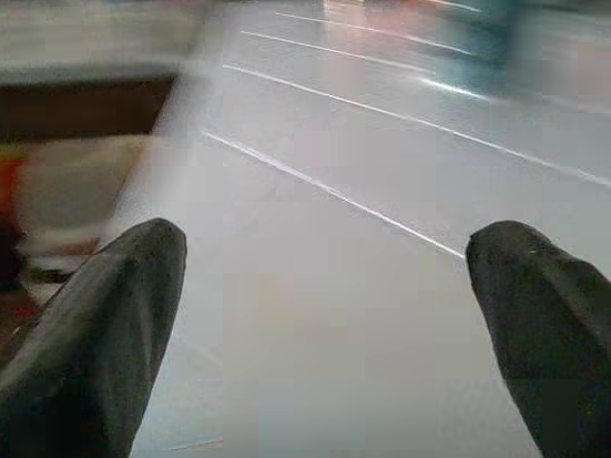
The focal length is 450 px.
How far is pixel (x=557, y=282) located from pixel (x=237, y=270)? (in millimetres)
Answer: 130 millimetres
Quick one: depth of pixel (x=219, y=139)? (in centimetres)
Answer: 30.8 centimetres
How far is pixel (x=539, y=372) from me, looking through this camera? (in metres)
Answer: 0.078 metres
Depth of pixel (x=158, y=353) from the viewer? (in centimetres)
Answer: 8.4 centimetres
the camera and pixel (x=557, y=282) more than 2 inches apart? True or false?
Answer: true
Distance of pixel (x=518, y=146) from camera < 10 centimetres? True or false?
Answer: false
